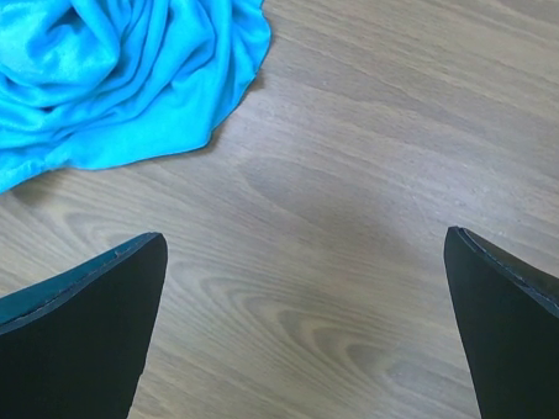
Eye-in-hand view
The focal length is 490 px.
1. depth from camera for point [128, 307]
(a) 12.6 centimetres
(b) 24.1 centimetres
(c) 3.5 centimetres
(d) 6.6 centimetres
(a) 12.6 centimetres
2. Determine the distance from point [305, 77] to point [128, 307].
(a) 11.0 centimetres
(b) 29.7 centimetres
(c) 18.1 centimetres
(c) 18.1 centimetres
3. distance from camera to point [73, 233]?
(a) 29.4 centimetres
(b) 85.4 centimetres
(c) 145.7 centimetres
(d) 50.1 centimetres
(a) 29.4 centimetres
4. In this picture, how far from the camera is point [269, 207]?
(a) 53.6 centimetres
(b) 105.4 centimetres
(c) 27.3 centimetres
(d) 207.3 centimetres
(c) 27.3 centimetres
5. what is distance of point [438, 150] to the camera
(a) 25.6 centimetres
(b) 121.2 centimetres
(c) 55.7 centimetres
(a) 25.6 centimetres
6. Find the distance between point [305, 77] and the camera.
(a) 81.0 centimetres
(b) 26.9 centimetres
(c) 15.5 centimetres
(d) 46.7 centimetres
(b) 26.9 centimetres
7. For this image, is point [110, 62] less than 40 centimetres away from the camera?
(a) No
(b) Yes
(b) Yes
